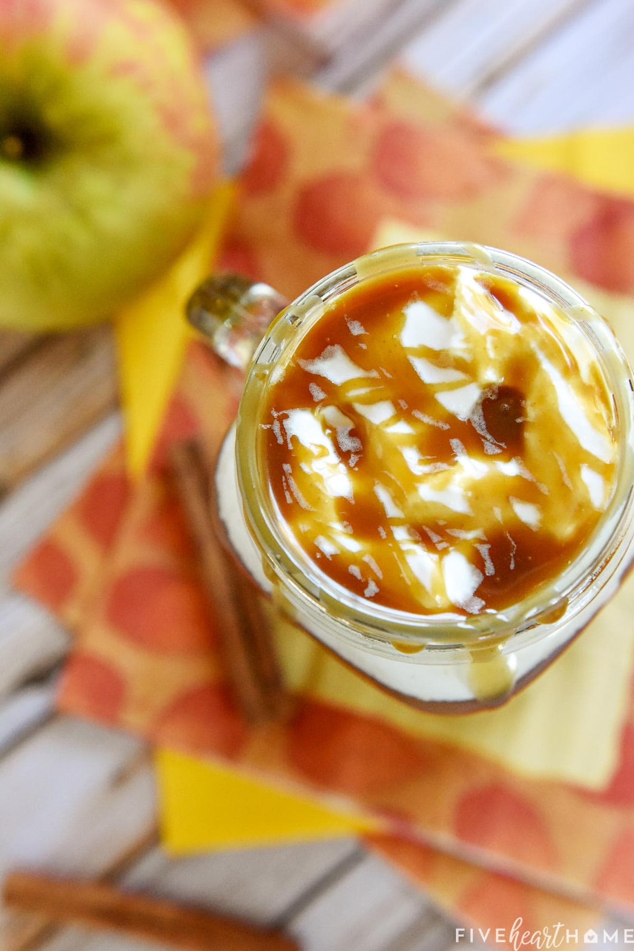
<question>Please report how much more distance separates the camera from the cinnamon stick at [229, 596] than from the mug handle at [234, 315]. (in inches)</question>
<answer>roughly 2.3in</answer>
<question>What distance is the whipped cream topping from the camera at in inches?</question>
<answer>roughly 8.8in</answer>
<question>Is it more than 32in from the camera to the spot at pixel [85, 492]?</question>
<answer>no</answer>
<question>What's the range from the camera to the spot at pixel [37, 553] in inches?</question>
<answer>roughly 13.0in</answer>
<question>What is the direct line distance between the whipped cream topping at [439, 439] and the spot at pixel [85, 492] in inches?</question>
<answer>roughly 5.4in</answer>
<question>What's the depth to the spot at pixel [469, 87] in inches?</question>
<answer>roughly 13.2in</answer>
